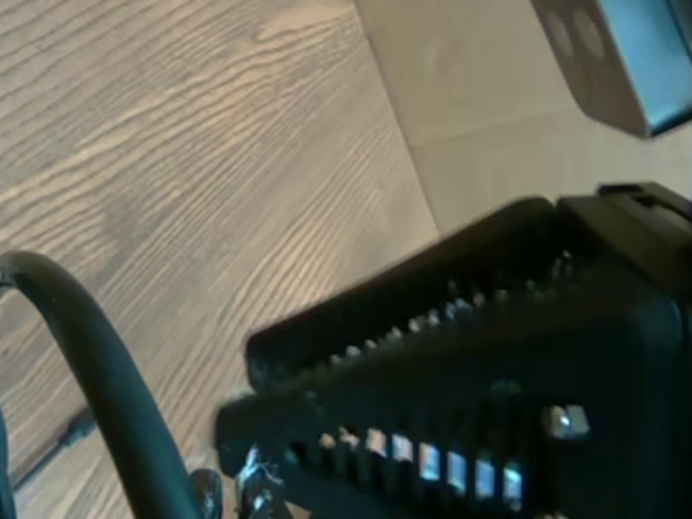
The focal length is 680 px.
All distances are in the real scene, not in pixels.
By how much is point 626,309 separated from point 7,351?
0.332 metres

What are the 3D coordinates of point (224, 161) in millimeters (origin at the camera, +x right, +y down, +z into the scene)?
(-102, -81, 555)

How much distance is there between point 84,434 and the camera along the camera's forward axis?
385 mm

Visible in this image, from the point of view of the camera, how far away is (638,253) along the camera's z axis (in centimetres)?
12.5

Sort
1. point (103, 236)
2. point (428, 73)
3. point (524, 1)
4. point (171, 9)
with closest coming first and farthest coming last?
1. point (103, 236)
2. point (171, 9)
3. point (524, 1)
4. point (428, 73)

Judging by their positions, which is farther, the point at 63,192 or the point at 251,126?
the point at 251,126

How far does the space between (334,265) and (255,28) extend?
0.797ft

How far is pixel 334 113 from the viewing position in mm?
747

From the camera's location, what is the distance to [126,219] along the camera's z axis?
44.3 cm

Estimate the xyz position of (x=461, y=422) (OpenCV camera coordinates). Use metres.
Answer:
(0.020, 0.029, 0.125)

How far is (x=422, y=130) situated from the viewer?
2.995 ft

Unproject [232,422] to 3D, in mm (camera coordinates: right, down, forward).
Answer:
(-22, 31, 129)

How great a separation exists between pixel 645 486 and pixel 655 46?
6.9 centimetres

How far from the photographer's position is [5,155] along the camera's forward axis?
365mm

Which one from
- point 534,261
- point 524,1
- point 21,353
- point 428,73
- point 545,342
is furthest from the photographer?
point 428,73

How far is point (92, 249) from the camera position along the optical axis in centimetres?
41.4

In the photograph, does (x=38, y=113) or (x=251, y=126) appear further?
(x=251, y=126)

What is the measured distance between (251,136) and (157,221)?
15.8cm

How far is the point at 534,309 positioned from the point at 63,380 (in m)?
0.331

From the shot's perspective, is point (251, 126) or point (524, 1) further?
point (524, 1)

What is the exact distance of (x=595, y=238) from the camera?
5.48 inches

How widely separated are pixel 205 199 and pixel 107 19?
0.150 meters

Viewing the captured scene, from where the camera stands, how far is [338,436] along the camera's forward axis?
129 millimetres
